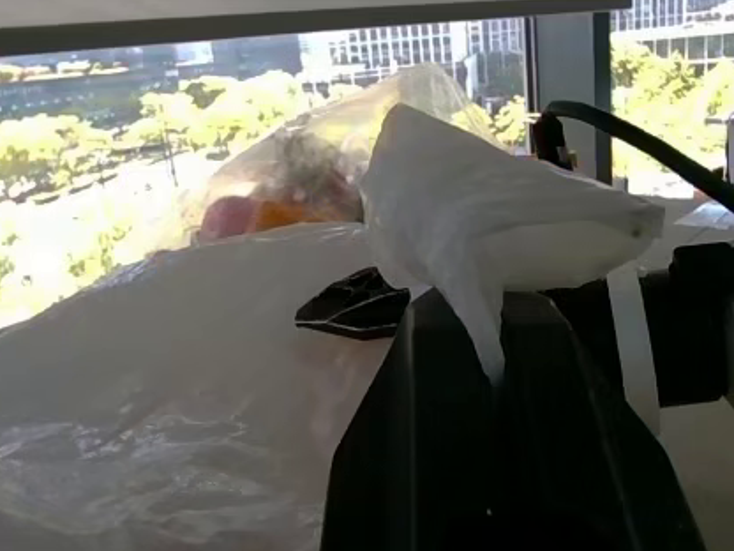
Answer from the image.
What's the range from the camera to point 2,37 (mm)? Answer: 627
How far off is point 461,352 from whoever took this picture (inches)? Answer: 2.8
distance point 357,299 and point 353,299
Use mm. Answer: 1
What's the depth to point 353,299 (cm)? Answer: 18.1
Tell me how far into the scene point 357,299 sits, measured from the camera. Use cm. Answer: 18.1
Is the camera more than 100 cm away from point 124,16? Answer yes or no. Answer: No.
